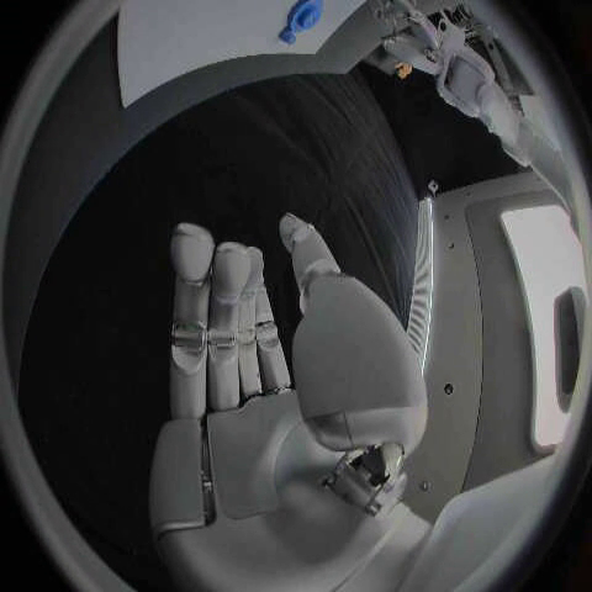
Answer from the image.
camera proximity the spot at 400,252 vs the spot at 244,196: The spot at 244,196.
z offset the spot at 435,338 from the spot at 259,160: 0.635 m.
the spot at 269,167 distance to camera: 0.653 m.
